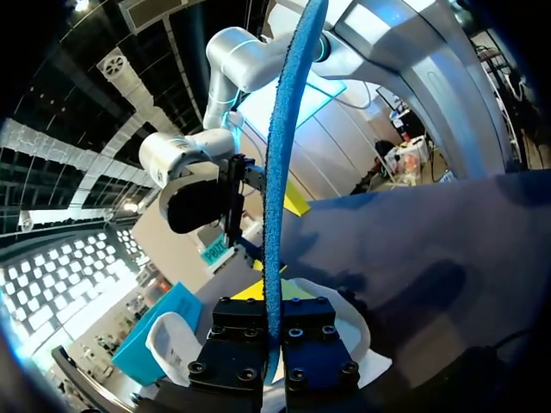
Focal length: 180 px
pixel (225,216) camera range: 0.239m.
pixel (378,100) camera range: 1.935m.
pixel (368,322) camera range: 0.155m.
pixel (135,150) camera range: 4.108m.
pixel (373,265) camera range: 0.228m.
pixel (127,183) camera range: 4.818m.
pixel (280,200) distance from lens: 0.061m.
